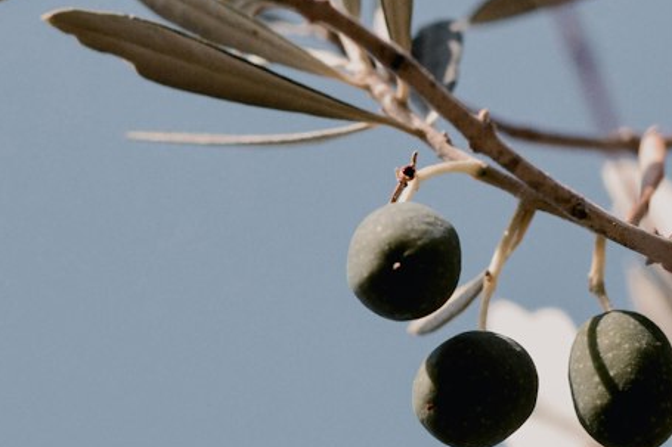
Query: How long is the olive leaf near column 197, row 64, in mm?
Result: 47 millimetres
